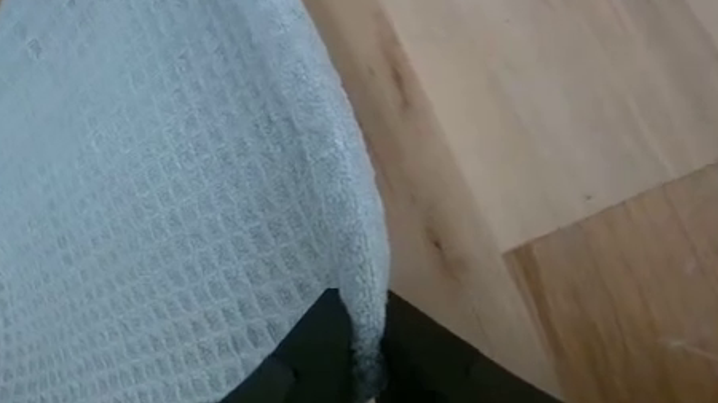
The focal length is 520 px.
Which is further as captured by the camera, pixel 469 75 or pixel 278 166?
pixel 278 166

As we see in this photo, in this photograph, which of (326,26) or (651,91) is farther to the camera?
(326,26)

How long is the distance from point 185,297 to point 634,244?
115 millimetres

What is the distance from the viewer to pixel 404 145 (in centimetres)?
11.3

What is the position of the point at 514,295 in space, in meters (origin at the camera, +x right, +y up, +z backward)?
(0.029, -0.018, -0.099)

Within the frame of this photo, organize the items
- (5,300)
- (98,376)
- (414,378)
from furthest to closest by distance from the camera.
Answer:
(5,300)
(98,376)
(414,378)

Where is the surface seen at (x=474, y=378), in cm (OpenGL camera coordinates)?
(1.5, -2.3, -6.8)

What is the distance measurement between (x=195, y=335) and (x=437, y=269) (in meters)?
0.078

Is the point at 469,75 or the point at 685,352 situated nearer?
the point at 685,352

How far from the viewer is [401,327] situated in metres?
0.085

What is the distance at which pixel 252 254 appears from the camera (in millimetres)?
133

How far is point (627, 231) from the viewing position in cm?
8.9

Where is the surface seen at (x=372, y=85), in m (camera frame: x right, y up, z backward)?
(0.003, 0.026, -0.117)

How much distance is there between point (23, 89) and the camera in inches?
7.85

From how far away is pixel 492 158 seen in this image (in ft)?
0.335

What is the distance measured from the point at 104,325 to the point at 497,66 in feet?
0.496

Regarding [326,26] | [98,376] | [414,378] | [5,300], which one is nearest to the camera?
[414,378]

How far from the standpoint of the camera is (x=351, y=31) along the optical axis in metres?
0.121

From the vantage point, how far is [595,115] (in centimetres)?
9.3

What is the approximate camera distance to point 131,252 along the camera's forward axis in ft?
0.542

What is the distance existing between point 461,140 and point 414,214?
0.059 feet
